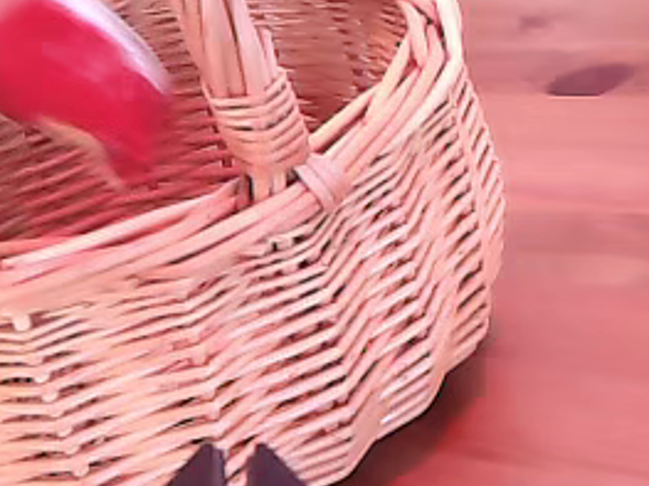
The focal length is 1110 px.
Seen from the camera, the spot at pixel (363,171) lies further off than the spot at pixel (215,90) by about 3.8 centimeters.
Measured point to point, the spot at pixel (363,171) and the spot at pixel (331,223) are 1.6 centimeters apart.
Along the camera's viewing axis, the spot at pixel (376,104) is 28.7 centimeters out.
